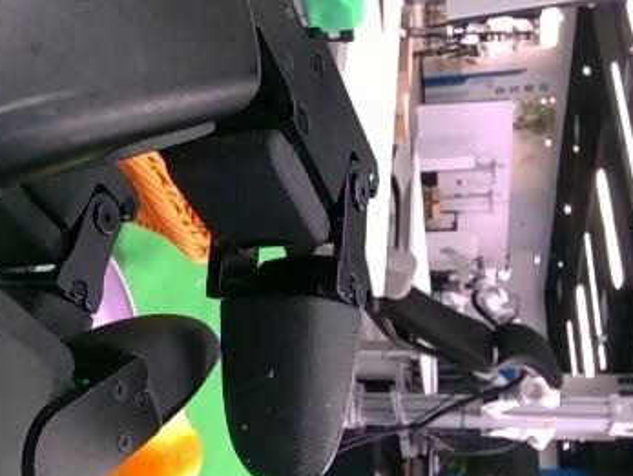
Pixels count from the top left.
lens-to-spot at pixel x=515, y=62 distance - 516 centimetres.
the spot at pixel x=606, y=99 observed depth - 566 centimetres.
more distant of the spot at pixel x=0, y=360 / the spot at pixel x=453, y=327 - The spot at pixel x=453, y=327.
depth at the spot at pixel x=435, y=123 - 533 centimetres.
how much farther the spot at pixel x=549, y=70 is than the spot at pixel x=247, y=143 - 505 centimetres.
